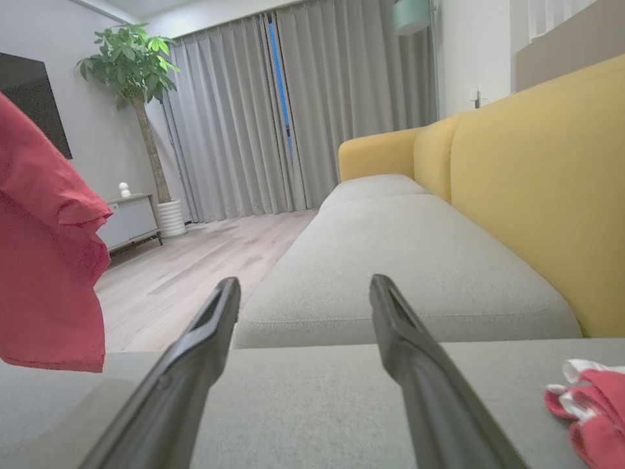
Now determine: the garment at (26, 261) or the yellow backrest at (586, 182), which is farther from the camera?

the yellow backrest

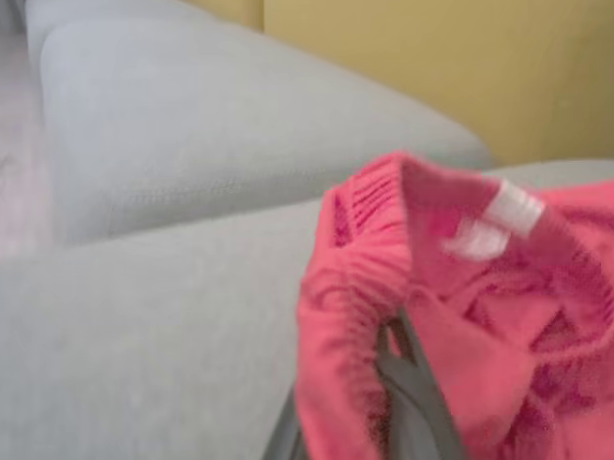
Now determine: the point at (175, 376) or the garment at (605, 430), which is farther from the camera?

the point at (175, 376)

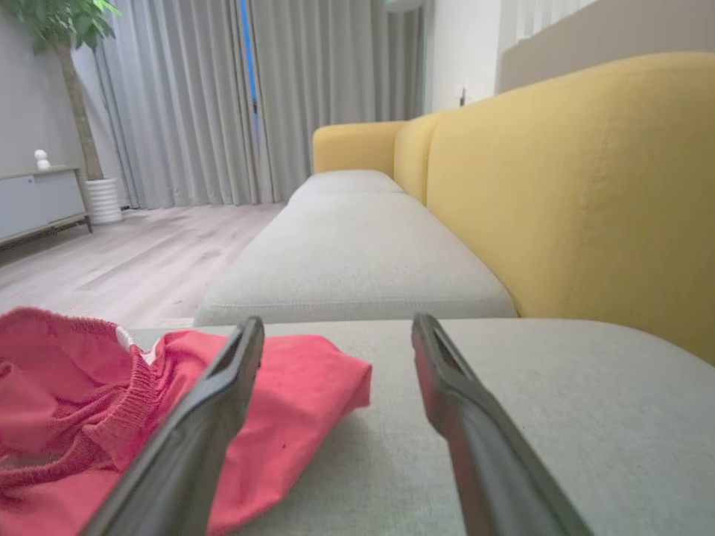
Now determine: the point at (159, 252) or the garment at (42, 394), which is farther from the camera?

the point at (159, 252)

